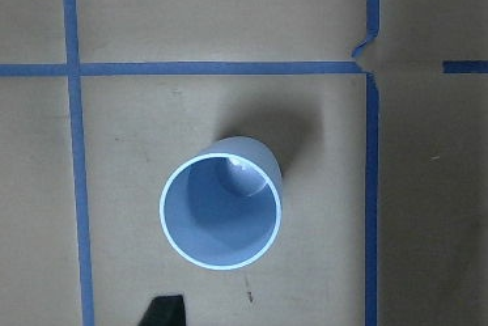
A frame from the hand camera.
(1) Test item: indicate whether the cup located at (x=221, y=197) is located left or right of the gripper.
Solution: left
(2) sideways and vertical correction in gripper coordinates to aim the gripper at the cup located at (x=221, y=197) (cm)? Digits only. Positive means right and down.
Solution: (-9.8, 6.9)
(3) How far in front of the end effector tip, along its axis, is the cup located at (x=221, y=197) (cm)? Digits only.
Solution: 32.0
